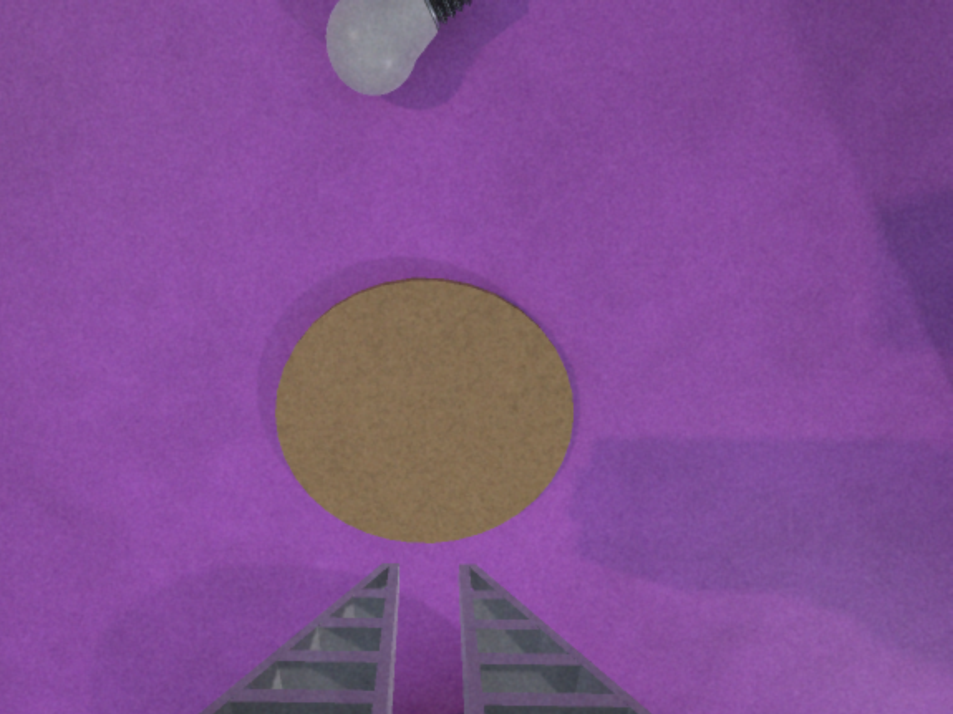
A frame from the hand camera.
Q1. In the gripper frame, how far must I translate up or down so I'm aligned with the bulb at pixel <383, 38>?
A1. Up: 10 centimetres

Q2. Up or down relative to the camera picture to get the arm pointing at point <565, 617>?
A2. Down

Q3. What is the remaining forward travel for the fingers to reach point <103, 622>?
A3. 8 centimetres

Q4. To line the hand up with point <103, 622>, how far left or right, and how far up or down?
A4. Left: 14 centimetres, then down: 11 centimetres

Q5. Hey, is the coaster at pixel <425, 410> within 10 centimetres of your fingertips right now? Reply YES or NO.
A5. YES

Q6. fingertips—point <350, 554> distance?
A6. 11 centimetres

